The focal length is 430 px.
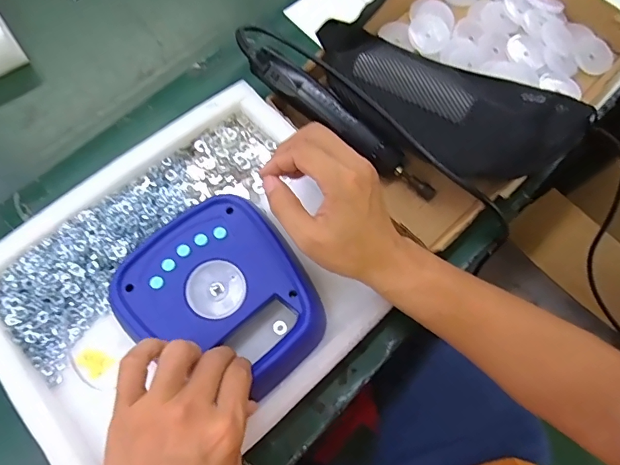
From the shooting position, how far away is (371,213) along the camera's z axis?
1.156ft

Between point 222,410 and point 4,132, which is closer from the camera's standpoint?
point 222,410

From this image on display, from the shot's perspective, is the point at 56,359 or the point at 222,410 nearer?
the point at 222,410

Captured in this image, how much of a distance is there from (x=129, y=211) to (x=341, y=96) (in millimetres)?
259

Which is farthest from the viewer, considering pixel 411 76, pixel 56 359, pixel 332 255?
pixel 411 76

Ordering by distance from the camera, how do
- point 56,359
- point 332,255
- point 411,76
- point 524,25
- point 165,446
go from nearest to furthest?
point 165,446 → point 332,255 → point 56,359 → point 411,76 → point 524,25

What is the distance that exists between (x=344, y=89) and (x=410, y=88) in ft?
0.255

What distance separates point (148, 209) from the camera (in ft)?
1.426

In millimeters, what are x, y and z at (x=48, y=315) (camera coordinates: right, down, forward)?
(-243, 77, 396)

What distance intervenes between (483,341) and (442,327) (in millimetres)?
39

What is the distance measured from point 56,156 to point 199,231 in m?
0.221

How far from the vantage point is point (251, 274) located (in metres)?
0.389

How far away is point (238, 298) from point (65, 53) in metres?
0.403

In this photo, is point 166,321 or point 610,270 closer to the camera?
point 166,321

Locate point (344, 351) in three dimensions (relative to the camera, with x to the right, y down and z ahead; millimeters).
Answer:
(31, 108, 389)

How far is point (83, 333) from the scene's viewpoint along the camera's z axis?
0.405 metres

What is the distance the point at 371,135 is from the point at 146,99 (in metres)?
0.278

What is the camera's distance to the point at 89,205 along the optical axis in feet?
1.408

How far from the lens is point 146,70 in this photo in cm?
54.0

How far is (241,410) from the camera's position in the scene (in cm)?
29.8

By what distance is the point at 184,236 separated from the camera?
396 mm

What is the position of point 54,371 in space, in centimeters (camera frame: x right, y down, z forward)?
(-23.4, 12.7, 39.0)

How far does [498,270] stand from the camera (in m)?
1.031
